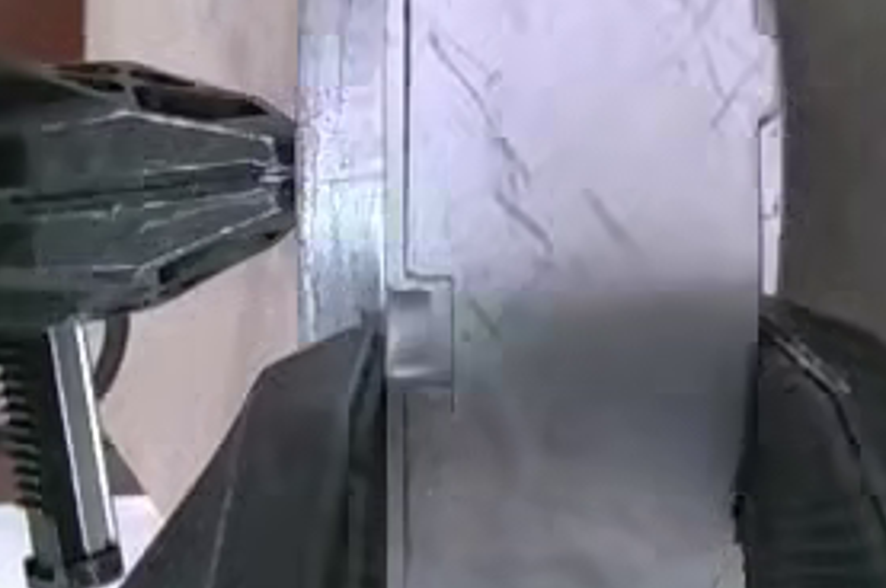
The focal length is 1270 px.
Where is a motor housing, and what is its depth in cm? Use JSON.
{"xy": [596, 164], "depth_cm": 8.5}
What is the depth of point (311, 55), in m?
0.10
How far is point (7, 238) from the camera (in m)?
0.15
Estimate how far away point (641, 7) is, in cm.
8.7
